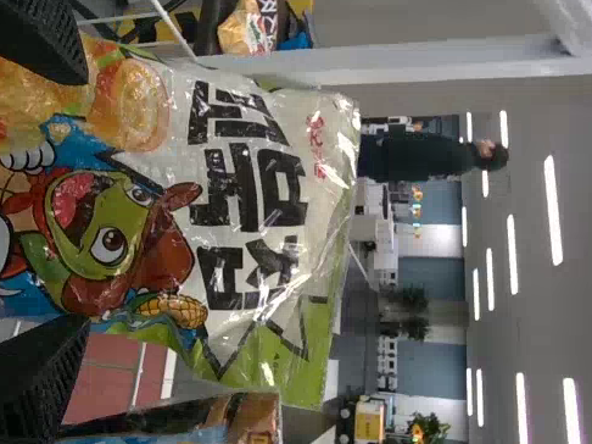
**Depth to point (346, 100), please. Report lengths in meters.**
0.271 metres

**the camera and the green bag at (100, 211) less than 0.09 metres apart?**
no

**0.4 metres — is point (212, 370) closer than that to the camera?**
yes

**Which is at a greater distance from the camera, point (139, 337) or point (369, 222)?**
point (369, 222)

**depth from camera for point (232, 406)
Report lengths in meters.**
0.159 metres

**depth of point (119, 106) relative to point (196, 410), how much more
Report lengths in meters.**
0.037 metres

**How far are the green bag at (100, 211) and point (212, 370) from each other (meters)?**
0.079 metres

**Using depth, how far is point (232, 406) from point (346, 100) (meters)?**
0.178 metres

